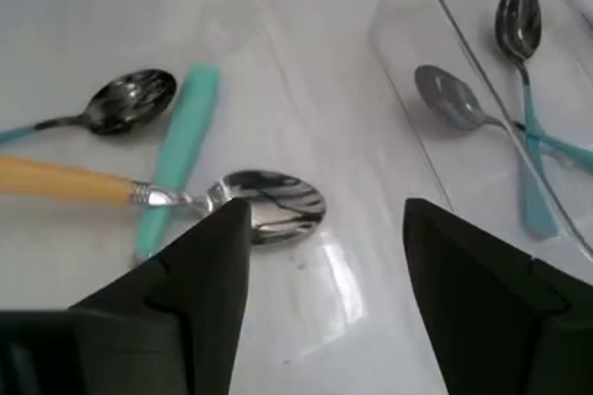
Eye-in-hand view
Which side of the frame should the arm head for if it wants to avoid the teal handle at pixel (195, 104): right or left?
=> Right.
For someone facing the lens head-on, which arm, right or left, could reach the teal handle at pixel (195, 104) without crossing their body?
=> Right.
